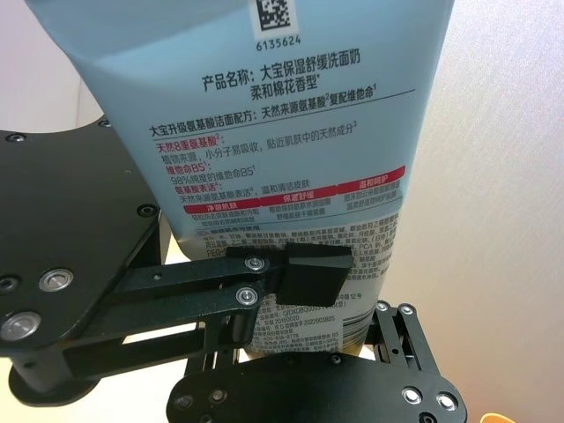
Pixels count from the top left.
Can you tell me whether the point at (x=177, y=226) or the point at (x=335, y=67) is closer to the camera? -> The point at (x=335, y=67)
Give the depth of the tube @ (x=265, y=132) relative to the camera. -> 6.5 cm
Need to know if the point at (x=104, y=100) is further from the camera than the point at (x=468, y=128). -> No
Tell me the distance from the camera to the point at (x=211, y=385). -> 10.8 cm
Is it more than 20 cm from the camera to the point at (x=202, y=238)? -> No
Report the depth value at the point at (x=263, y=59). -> 5.7 cm
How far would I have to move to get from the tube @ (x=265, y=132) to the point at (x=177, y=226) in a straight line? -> 3.2 cm
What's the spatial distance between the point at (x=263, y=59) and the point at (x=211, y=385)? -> 9.7 cm
